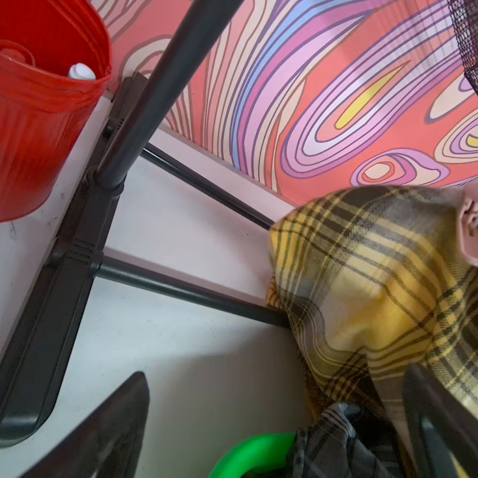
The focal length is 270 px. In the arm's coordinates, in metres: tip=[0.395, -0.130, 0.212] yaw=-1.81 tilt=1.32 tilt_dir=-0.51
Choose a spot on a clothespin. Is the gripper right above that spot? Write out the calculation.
Clothespin: at (475, 233)
Going straight down, the gripper lands at: (70, 440)
Error right in the picture ≈ 0.120 m
Error up in the picture ≈ 0.096 m
Picture right, in the arm's axes = (cos(yaw), sin(yaw)) = (cos(-1.81), sin(-1.81)) = (-0.237, -0.972)
Picture up, in the arm's axes = (-sin(yaw), cos(yaw)) = (0.972, -0.237)
Move = error right × picture right + error up × picture up = 0.120 × (-0.237, -0.972) + 0.096 × (0.972, -0.237) = (0.065, -0.139) m
New position = tip + move = (0.395, -0.130) + (0.065, -0.139) = (0.460, -0.269) m
Length of the move = √(0.065² + (-0.139)²) = 0.153 m
Lined up (within 0.02 m)? 0.153 ≥ 0.02, so no
